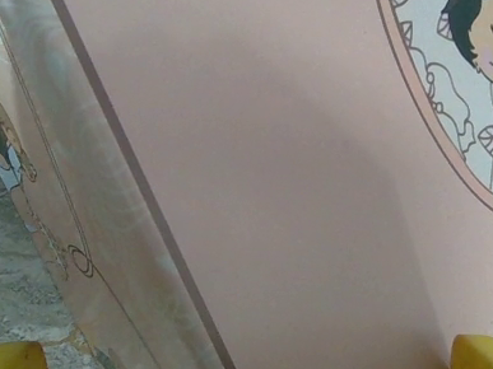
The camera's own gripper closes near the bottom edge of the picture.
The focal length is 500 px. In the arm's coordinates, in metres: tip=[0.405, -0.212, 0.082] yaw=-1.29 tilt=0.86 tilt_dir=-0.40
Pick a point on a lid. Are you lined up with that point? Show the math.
Lid: at (268, 129)
Spot straight below the gripper: (237, 364)
Offset right in the image ~ -0.007 m, ignoring height (the point only appears right of the landing spot because of the viewpoint)
Offset up in the image ~ 0.040 m
Image right, in the arm's axes = (cos(yaw), sin(yaw)) = (cos(-1.29), sin(-1.29)) = (0.277, -0.961)
Image up, in the arm's axes = (-sin(yaw), cos(yaw)) = (0.961, 0.277)
Move = offset right * image right + offset up * image up = -0.007 * (0.277, -0.961) + 0.040 * (0.961, 0.277) = (0.037, 0.018) m
Goal = tip + move = (0.405, -0.212) + (0.037, 0.018) = (0.442, -0.194) m
Length of the move = sqrt(0.037**2 + 0.018**2) = 0.041 m
Lined up (within 0.02 m)? 0.041 >= 0.02, so no
